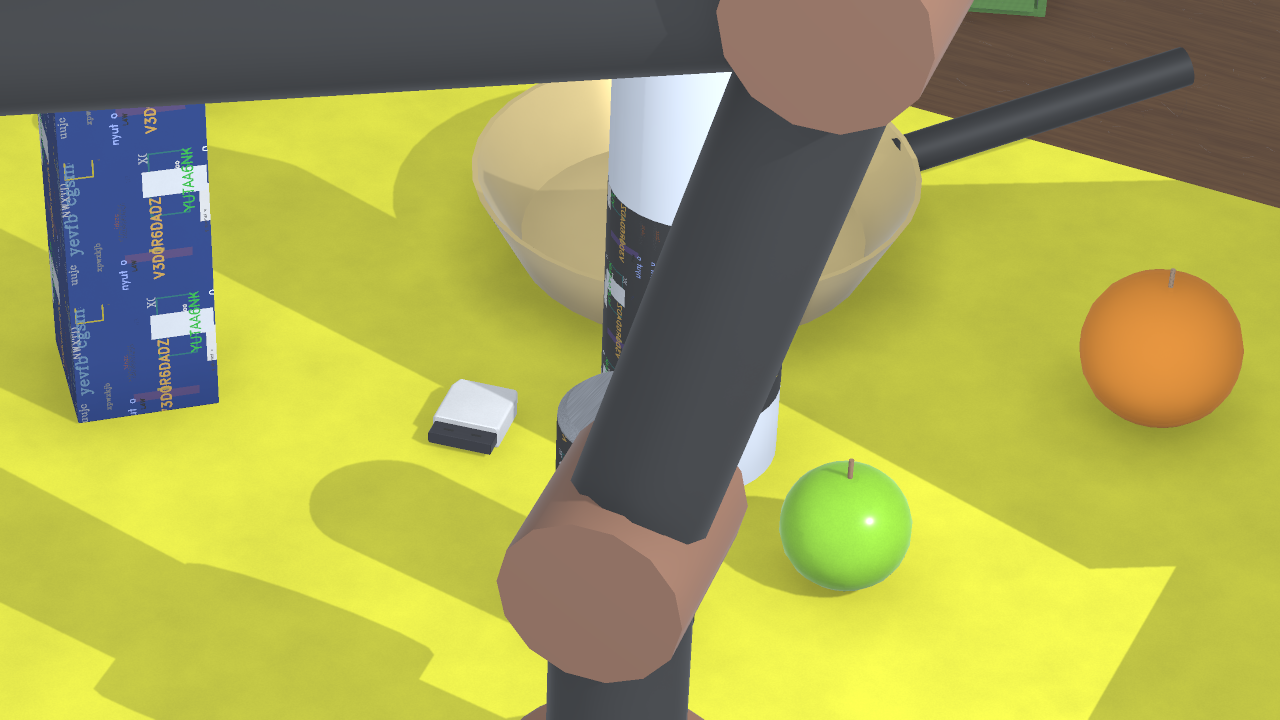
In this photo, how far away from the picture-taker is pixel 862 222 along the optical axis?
183.8 centimetres

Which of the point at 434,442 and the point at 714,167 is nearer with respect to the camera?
the point at 714,167

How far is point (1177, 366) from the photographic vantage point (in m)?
1.654

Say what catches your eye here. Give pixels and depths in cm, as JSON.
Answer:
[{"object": "box", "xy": [131, 258], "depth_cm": 162.6}]

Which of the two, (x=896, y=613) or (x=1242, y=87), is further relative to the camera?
(x=1242, y=87)

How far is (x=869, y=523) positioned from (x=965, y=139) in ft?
1.147

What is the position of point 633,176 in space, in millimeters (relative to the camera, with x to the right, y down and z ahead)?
(-3, -84, 1554)

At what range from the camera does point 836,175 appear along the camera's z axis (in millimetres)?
1209

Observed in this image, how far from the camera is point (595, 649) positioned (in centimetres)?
134.5

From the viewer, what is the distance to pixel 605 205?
72.60 inches

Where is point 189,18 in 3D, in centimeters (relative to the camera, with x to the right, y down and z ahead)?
(-16.2, -12.3, 121.9)

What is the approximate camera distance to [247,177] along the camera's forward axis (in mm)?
1862

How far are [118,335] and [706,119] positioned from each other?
32.7 cm

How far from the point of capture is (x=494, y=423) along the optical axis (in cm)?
166.6

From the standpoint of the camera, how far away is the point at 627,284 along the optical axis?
158.9cm

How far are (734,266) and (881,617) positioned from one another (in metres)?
0.381

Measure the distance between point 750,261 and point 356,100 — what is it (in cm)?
73.7
